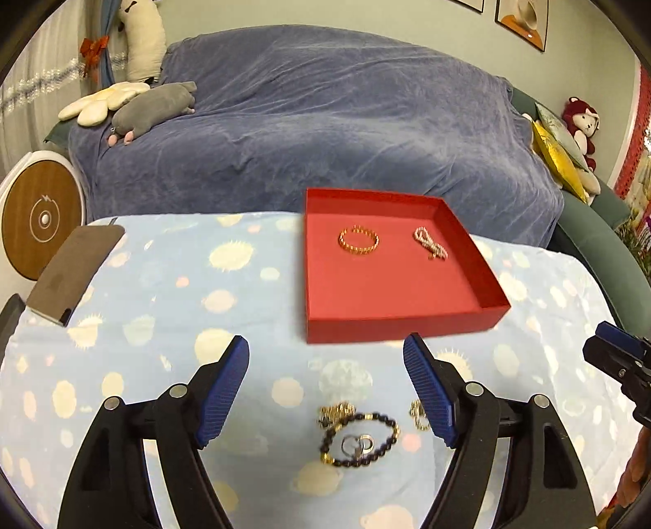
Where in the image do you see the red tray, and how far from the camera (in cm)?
(402,325), 23.8 cm

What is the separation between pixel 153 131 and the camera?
29.35 inches

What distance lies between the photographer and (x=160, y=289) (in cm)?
27.7

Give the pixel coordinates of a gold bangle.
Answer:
(358, 241)

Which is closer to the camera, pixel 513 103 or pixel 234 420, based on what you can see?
pixel 234 420

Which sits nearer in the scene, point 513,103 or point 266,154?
point 266,154

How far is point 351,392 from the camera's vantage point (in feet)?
0.719

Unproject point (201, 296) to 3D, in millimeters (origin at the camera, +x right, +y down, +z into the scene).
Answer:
(-149, 37, 279)

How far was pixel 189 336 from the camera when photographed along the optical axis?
0.785 ft

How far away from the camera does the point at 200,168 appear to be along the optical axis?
0.730 meters

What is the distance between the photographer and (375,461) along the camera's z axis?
0.171 meters

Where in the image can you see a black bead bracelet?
[359, 440]

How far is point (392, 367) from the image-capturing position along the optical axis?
241 mm

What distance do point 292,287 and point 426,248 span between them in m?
0.221

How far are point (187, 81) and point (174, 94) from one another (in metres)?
0.272

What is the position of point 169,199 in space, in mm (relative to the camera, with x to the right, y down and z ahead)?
(-563, -241, 775)

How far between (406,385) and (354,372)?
56 millimetres

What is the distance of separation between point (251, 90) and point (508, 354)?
1280mm

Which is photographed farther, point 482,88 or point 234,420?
point 482,88

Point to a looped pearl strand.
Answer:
[430, 247]

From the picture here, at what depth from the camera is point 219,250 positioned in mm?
338
